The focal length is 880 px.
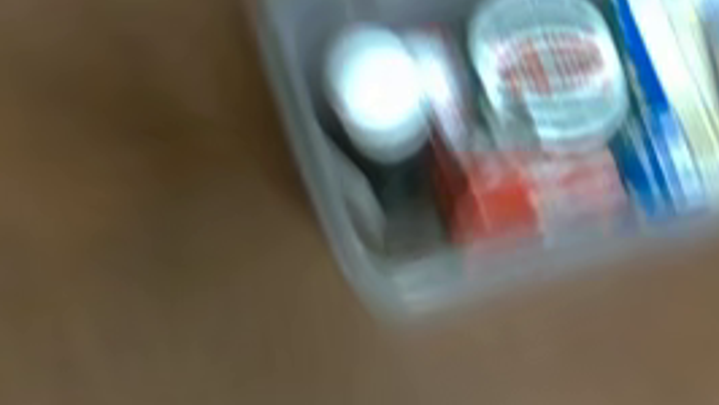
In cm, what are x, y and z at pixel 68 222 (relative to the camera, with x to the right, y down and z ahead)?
(-13.6, 0.9, 39.7)

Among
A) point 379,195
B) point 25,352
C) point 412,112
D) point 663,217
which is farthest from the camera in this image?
point 663,217

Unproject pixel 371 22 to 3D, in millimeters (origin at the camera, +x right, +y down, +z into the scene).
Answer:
(4, -76, 384)

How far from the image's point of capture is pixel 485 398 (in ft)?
1.25

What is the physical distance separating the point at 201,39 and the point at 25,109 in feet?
0.30

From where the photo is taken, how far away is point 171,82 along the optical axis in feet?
1.38

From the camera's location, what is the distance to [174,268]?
39.2 centimetres

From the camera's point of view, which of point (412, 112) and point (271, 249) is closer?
point (412, 112)

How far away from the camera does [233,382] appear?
37.8cm

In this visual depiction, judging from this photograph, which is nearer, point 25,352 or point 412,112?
point 412,112

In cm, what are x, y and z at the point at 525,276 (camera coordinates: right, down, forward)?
(7.2, 3.3, 39.6)

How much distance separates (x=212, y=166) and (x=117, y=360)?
99 millimetres

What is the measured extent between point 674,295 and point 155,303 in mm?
228

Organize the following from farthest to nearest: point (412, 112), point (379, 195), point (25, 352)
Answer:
point (25, 352)
point (379, 195)
point (412, 112)

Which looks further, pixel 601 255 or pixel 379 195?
pixel 601 255

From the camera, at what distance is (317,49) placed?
0.34 m

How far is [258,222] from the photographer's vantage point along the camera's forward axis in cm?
40.0

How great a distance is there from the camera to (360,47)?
298 millimetres

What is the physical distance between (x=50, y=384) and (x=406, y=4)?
0.747 ft

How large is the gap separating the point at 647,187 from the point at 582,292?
0.05 metres

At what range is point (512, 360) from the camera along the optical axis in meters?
0.39

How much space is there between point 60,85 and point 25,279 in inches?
3.84

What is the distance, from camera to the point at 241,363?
0.38 metres
